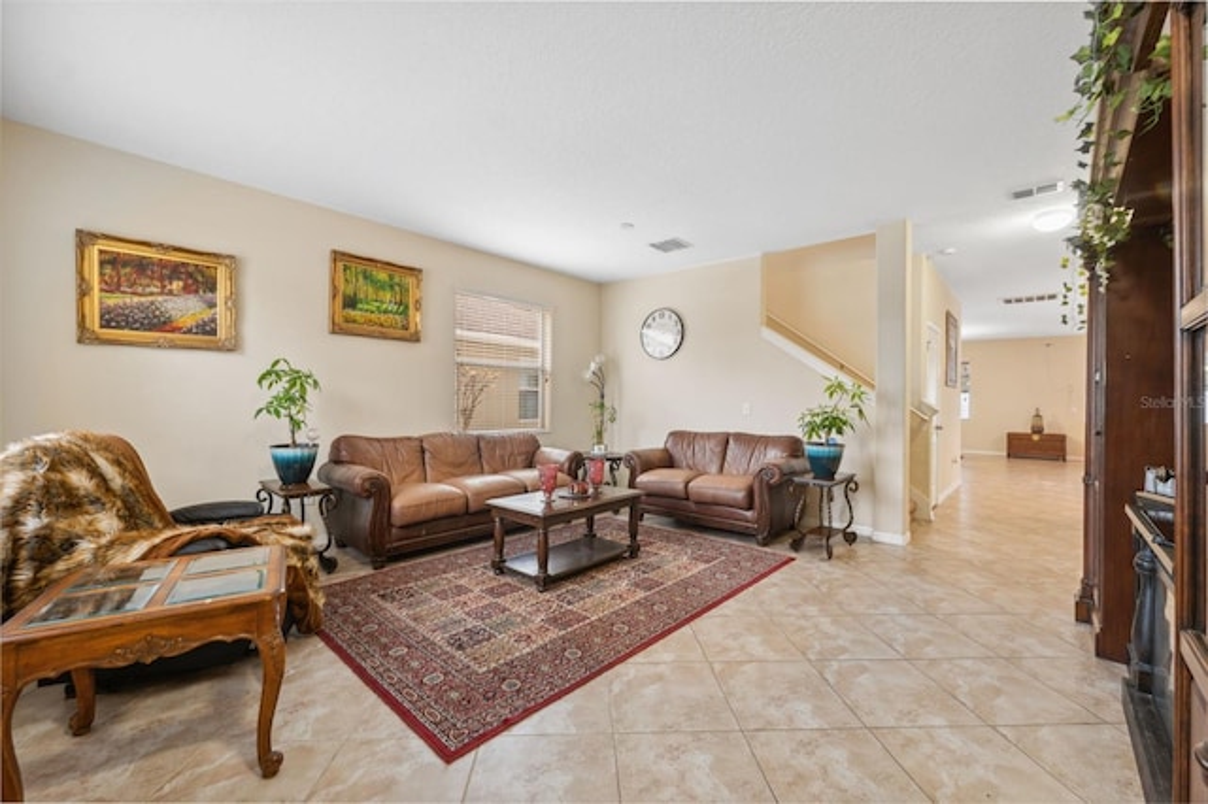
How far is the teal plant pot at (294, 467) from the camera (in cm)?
341.0
